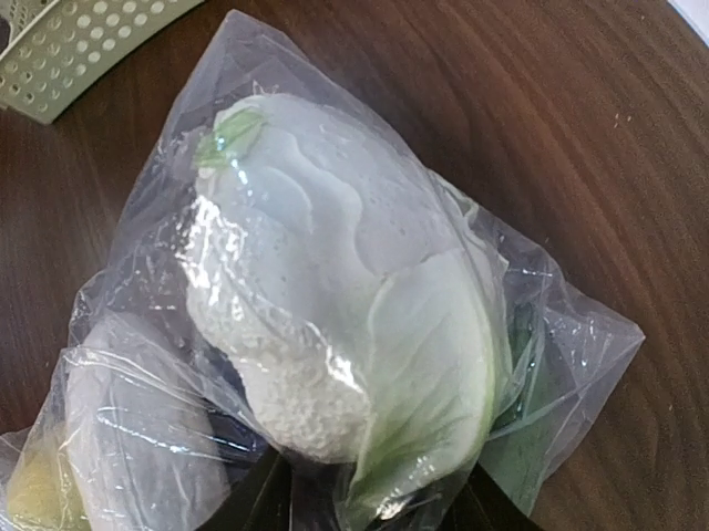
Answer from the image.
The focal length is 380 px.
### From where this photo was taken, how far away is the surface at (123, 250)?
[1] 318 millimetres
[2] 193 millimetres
2

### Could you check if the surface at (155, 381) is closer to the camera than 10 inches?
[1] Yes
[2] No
1

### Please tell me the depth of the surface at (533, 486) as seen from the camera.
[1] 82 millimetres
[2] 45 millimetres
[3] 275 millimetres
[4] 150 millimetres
4

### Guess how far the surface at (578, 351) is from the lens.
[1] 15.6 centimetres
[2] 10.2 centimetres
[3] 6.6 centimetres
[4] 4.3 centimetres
1

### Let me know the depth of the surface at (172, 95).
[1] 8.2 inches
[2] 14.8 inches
1

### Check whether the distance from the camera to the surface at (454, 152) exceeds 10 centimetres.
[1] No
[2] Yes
2

